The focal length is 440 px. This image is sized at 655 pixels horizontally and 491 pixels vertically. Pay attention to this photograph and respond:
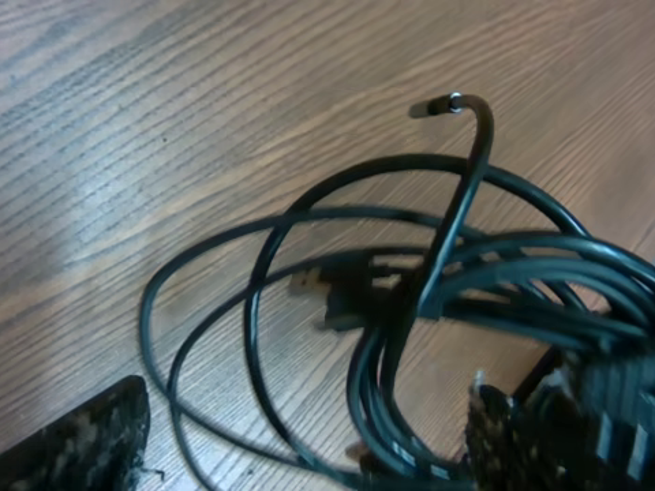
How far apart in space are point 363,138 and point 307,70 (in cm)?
7.2

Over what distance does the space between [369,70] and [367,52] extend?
1.4 cm

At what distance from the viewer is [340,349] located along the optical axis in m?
0.37

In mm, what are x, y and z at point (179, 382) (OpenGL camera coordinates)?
(-101, -94, -299)

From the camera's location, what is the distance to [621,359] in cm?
12.0

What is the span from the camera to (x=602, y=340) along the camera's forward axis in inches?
4.92

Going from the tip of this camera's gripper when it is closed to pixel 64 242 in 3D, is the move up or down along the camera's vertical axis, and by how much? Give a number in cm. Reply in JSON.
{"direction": "up", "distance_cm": 3.6}

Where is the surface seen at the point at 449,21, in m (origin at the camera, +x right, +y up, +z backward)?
(0.115, 0.213, -0.421)

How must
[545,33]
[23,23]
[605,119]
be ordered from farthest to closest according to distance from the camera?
1. [605,119]
2. [545,33]
3. [23,23]

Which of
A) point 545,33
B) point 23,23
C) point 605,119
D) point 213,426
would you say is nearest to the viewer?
point 23,23

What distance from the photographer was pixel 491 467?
8.5 cm

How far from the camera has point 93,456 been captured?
2.85 inches

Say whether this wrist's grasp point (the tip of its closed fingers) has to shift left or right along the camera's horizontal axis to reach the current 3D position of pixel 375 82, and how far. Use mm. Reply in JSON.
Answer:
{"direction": "right", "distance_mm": 44}

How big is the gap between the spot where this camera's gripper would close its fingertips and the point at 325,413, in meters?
0.29

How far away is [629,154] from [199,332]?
24.54 inches

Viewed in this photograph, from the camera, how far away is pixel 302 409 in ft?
1.16

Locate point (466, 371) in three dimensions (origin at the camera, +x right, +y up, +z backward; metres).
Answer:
(0.141, -0.129, -0.456)

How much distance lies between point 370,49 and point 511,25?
0.644 feet

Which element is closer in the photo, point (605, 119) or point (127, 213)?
point (127, 213)

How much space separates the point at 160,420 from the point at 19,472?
0.26 meters

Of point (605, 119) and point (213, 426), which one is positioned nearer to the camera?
point (213, 426)

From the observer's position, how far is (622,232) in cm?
62.0

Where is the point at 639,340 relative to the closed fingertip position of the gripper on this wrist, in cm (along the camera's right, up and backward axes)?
(8.8, 0.8, -2.6)

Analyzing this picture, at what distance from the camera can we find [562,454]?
6.5 cm

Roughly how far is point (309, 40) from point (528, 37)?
0.28 meters

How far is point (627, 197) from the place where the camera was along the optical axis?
62.2 cm

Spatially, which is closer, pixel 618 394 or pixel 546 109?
pixel 618 394
